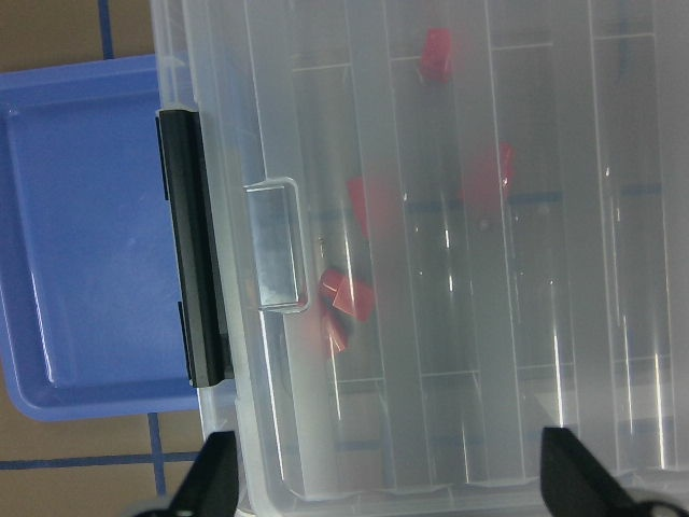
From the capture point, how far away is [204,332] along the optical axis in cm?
32.5

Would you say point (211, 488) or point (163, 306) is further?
point (163, 306)

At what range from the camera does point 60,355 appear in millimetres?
512

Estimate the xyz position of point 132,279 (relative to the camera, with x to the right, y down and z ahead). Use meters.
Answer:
(-0.218, 0.022, 0.501)

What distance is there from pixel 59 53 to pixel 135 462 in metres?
0.421

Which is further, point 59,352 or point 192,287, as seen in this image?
point 59,352

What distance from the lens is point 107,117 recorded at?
48.6 centimetres

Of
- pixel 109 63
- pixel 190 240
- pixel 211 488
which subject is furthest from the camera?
pixel 109 63

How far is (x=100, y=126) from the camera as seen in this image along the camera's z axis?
0.487 metres

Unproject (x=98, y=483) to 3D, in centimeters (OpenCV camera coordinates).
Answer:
(-26.7, 24.0, 52.9)

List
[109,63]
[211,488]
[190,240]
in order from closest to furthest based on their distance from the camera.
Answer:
[211,488]
[190,240]
[109,63]

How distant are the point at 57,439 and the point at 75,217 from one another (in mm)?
238

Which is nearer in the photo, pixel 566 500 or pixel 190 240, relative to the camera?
pixel 566 500

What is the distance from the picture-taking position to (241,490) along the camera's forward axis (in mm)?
340

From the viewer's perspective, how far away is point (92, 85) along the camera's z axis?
1.540 ft

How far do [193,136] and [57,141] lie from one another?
25.8 cm

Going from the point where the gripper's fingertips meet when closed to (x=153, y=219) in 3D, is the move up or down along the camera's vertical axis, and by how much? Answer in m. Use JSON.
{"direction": "up", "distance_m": 0.097}

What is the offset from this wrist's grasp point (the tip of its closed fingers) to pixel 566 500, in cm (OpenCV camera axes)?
(4.4, 0.4, -3.2)

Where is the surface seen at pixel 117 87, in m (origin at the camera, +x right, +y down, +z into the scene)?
(-0.220, -0.161, 0.473)

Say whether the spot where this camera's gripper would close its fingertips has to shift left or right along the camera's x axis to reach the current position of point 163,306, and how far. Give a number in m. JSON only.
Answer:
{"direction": "left", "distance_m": 0.200}

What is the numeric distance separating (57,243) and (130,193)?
92 millimetres

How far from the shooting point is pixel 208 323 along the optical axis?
32.6 centimetres

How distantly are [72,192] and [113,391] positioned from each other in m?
0.205

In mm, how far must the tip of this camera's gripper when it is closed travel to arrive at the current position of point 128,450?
460

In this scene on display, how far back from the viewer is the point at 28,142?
1.610 ft

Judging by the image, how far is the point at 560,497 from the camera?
0.434 ft

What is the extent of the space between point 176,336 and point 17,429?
8.00 inches
